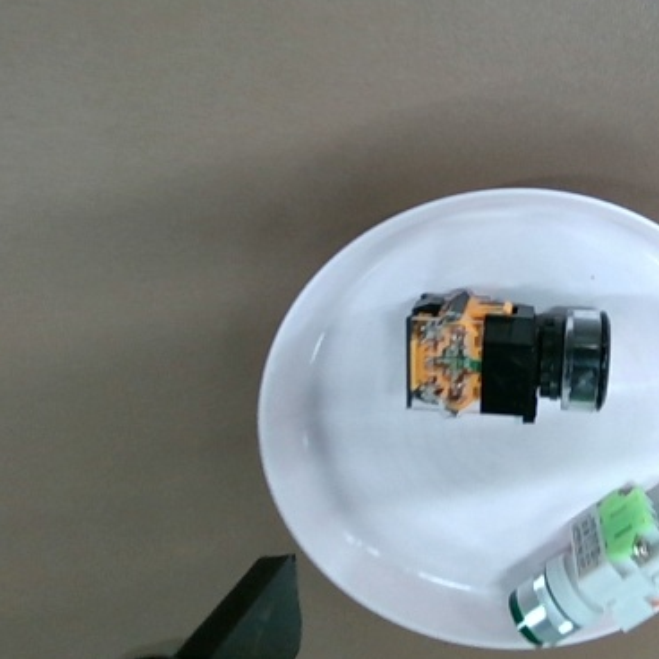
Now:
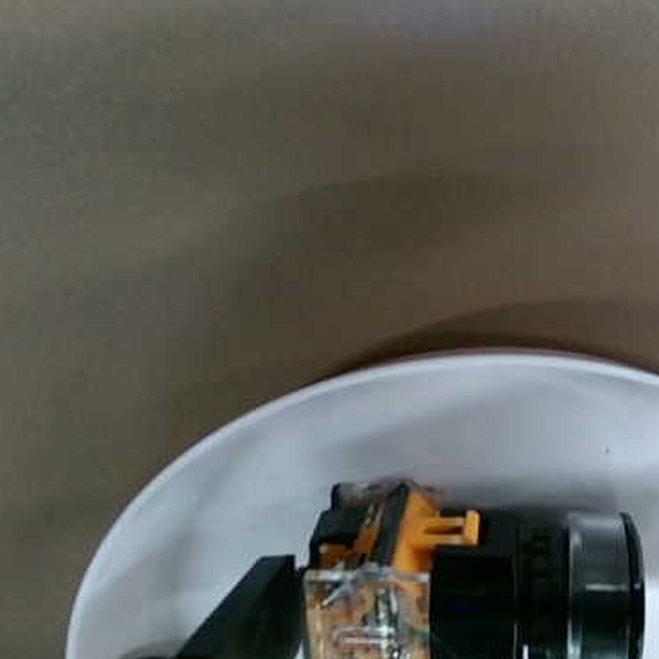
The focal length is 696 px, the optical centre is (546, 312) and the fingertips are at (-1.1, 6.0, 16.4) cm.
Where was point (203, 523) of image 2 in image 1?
[342, 316]
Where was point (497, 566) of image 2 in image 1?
[522, 324]
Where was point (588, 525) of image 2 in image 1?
[578, 317]
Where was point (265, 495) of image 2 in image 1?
[380, 300]
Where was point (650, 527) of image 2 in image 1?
[619, 330]
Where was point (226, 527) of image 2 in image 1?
[355, 322]
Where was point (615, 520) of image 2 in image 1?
[595, 314]
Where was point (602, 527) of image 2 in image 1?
[587, 319]
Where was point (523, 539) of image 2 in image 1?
[539, 323]
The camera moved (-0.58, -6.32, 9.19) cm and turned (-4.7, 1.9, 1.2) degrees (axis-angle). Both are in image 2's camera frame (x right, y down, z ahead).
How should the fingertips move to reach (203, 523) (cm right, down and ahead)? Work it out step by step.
In image 1: (342, 316)
Lens distortion: small
Corrected for the turn = (342, 316) rotated by (4.7, -1.9, -1.2) degrees = (316, 263)
Disparity in y = 263 - 523 = -260 px
Pixels from centre = 263 - 312 = -49 px
Depth = (focal length * move down - pixels from centre * move ahead) / disparity = (696 * (-6.32) - (-49) * 9.19) / (-260) = (-4398.72 - (-450.31)) / (-260) = -3948.41 / (-260) = 15.2 cm
Right of the camera = (x - centre x) * depth / focal length = (203 - 546) * 15.2 / 696 = -7.5 cm
Down from the camera = (y - centre y) * depth / focal length = (523 - 312) * 15.2 / 696 = 4.6 cm
Offset = (right, down, depth) - fingertips = (-7.5, 4.6, 15.2) - (-1.1, 6.0, 16.4) = (-6.4, -1.4, -1.2) cm
Is that point where the fingertips would close? no
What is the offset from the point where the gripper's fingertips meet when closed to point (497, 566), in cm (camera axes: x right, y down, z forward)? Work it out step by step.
In image 1: (522, 324)
Lens distortion: small
Corrected for the turn = (522, 324) rotated by (4.7, -1.9, -1.2) degrees = (498, 268)
Disparity in y = 268 - 566 = -298 px
Pixels from centre = 268 - 312 = -44 px
Depth = (focal length * move down - pixels from centre * move ahead) / disparity = (696 * (-6.32) - (-44) * 9.19) / (-298) = (-4398.72 - (-404.36)) / (-298) = -3994.36 / (-298) = 13.4 cm
Right of the camera = (x - centre x) * depth / focal length = (497 - 546) * 13.4 / 696 = -0.9 cm
Down from the camera = (y - centre y) * depth / focal length = (566 - 312) * 13.4 / 696 = 4.9 cm
Offset = (right, down, depth) - fingertips = (-0.9, 4.9, 13.4) - (-1.1, 6.0, 16.4) = (0.2, -1.1, -3.0) cm
Is that point where the fingertips would close? maybe
